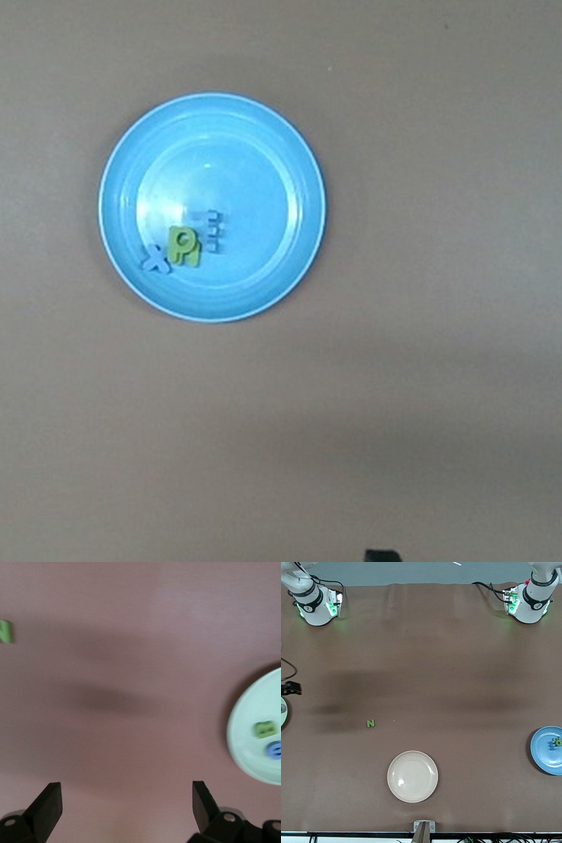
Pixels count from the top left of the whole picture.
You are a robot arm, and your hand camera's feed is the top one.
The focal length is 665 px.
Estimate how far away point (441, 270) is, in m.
0.612
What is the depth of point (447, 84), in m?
0.593
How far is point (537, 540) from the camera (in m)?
0.642
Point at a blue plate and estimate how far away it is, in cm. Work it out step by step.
Location: (255, 176)
Edges: (97, 208), (326, 208)
Size in pixels = 326 - 97 = 229 px
True size ≈ 20.2 cm
Distance from the camera = focal length · true size / size in pixels = 665 · 20.2 / 229 = 58.7 cm
